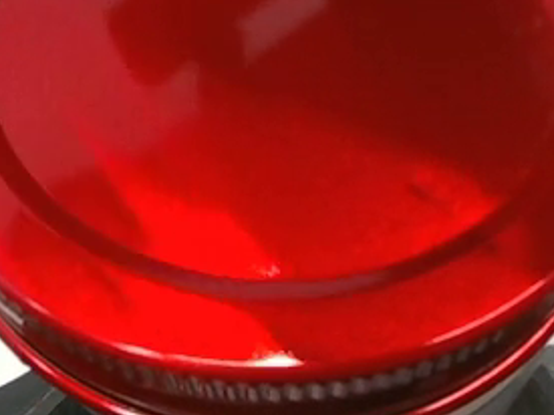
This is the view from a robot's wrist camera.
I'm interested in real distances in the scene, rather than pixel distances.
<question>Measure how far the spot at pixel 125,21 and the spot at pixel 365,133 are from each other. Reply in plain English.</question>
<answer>roughly 2.3 cm</answer>
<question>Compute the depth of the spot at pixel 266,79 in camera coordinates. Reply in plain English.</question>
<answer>Depth: 6.2 cm.</answer>
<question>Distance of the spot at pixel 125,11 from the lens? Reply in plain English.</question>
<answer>Maybe 6.7 cm.</answer>
